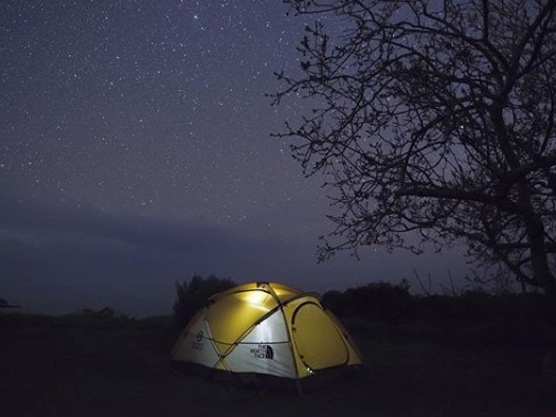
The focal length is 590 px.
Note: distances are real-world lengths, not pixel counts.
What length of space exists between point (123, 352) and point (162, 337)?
1.86 meters

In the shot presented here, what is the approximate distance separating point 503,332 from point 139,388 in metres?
8.55

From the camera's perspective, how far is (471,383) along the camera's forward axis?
32.1ft

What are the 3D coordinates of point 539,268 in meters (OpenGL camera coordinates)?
(4.21, -0.96, -9.56)

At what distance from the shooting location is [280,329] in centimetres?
989

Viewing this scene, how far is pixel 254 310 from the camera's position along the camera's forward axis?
10245 millimetres

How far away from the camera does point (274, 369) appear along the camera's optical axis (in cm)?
957

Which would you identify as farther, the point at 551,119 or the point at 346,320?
the point at 346,320

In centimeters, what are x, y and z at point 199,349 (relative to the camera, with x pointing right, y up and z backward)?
(-138, -250, -1033)

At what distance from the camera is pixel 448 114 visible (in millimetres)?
7393

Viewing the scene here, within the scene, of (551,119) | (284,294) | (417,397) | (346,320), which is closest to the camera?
(551,119)

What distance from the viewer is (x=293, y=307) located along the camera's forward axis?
10.3 m

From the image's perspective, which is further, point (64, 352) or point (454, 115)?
point (64, 352)

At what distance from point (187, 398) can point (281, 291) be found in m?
2.83

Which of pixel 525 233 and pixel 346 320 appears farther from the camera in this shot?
pixel 346 320

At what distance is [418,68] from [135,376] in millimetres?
6683

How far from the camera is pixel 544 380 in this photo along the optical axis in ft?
32.6

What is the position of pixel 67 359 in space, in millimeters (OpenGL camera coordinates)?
(-3925, -2810, -10846)

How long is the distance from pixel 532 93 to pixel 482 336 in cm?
668

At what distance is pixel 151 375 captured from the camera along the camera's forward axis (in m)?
10.1

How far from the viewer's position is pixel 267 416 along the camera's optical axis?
7829mm

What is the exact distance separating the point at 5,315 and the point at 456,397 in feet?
45.2

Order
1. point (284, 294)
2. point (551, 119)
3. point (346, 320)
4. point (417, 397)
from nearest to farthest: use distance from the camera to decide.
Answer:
point (551, 119), point (417, 397), point (284, 294), point (346, 320)
